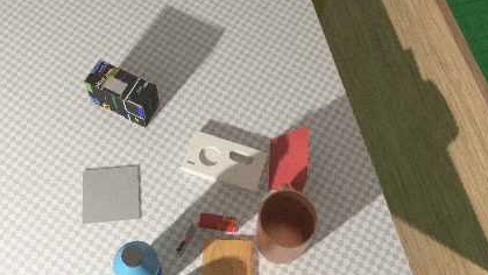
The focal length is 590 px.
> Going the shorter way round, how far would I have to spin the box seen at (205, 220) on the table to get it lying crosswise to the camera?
8°
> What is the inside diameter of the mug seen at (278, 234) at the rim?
0.09 m
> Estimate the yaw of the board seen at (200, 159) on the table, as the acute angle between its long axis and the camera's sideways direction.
18°
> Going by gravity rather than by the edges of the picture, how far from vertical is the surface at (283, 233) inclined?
90°
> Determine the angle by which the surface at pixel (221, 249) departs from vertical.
90°
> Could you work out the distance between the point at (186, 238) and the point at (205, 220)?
0.05 m
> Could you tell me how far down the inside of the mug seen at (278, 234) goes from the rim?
0.13 m
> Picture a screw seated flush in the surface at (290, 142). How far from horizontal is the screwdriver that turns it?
39°
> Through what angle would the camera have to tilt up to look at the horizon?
65°
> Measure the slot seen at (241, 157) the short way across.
0.02 m
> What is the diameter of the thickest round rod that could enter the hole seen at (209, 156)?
0.04 m
